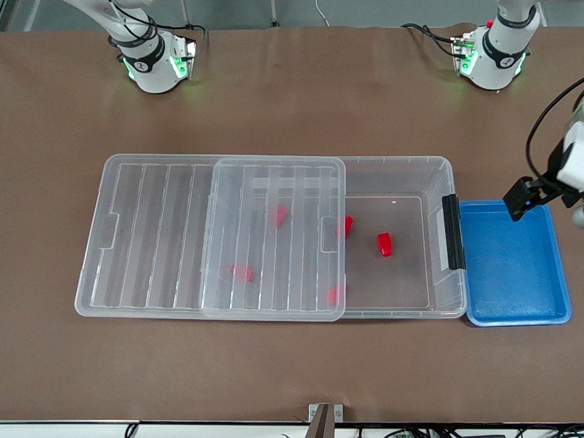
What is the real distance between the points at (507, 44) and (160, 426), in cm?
135.7
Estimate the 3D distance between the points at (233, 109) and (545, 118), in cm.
98.8
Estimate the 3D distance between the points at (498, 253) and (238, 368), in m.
0.754
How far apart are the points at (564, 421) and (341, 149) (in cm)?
90.7
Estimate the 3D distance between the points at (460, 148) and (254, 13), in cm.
188.9
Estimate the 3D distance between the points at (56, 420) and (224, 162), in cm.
74.8
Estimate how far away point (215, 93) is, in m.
1.302
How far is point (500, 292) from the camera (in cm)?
106.2
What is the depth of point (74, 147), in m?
1.235
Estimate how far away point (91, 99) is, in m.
1.300
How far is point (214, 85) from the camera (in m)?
1.314
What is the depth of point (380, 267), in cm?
109.2
